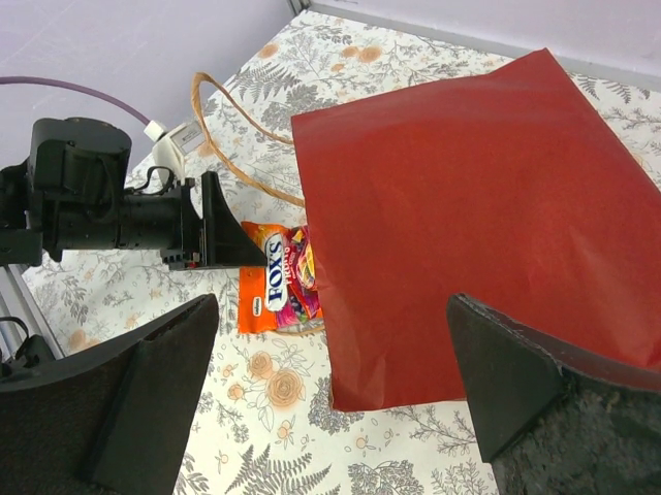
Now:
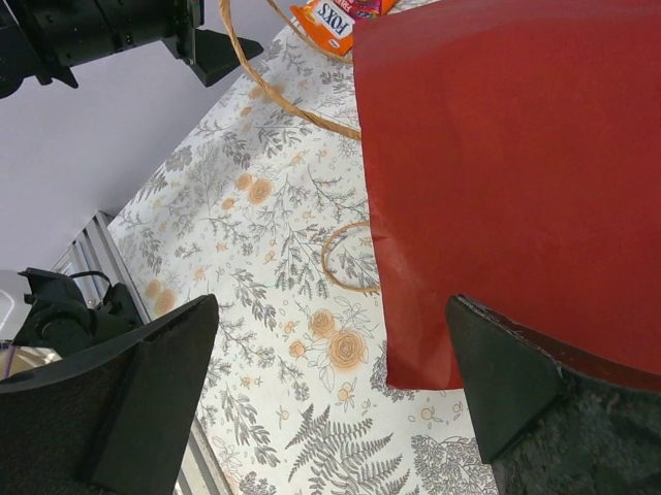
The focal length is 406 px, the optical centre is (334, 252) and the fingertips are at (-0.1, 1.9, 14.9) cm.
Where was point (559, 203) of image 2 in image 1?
[459, 257]
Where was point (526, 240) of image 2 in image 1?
[436, 287]
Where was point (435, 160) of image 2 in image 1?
[364, 224]
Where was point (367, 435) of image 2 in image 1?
[306, 470]
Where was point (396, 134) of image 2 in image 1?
[334, 202]
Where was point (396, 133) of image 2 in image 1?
[334, 201]
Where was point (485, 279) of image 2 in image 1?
[408, 318]
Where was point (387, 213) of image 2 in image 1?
[329, 267]
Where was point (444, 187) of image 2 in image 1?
[372, 246]
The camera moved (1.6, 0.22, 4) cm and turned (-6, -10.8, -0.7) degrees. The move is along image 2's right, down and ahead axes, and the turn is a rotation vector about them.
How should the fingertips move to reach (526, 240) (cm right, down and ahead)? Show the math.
Match in image 1: (436, 287)
Lens distortion: small
Without the rotation = (436, 287) rotated by (6, 10.8, 0.7) degrees = (522, 247)
Parallax in y = 247 − 240 = 7 px, too small to triangulate
Estimated depth ≈ 17.5 cm
Right of the camera = (x − centre x) × depth ÷ focal length = (526 − 334) × 17.5 ÷ 406 = 8.3 cm
Down from the camera = (y − centre y) × depth ÷ focal length = (240 − 252) × 17.5 ÷ 406 = -0.5 cm
From the fingertips = (right, down, depth) − fingertips = (8.3, -0.5, 17.5) − (-0.1, 1.9, 14.9) = (8.4, -2.4, 2.6) cm
Between the fingers? no
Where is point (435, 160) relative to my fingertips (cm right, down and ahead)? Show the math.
Match in image 1: (364, 224)
Lens distortion: small
Without the rotation = (364, 224) rotated by (6, 10.8, 0.7) degrees = (445, 180)
Parallax in y = 180 − 160 = 20 px
Pixels from centre = 180 − 252 = -72 px
Depth = (focal length × move down − pixels from centre × move ahead) ÷ parallax = (406 × 0.22 − (-72) × 4) ÷ 20 = (89.32 − (-288)) ÷ 20 = 377.32 ÷ 20 = 18.9 cm
Right of the camera = (x − centre x) × depth ÷ focal length = (435 − 334) × 18.9 ÷ 406 = 4.7 cm
Down from the camera = (y − centre y) × depth ÷ focal length = (160 − 252) × 18.9 ÷ 406 = -4.3 cm
From the fingertips = (right, down, depth) − fingertips = (4.7, -4.3, 18.9) − (-0.1, 1.9, 14.9) = (4.8, -6.2, 4.0) cm
Between the fingers? no
